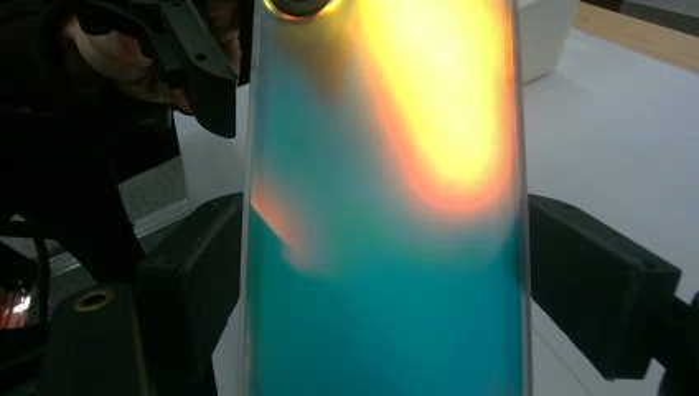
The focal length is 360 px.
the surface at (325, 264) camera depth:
7.8 centimetres
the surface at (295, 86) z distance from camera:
8.5 centimetres
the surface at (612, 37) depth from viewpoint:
44.3 centimetres
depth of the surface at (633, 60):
37.9 centimetres
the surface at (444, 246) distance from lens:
7.8 centimetres
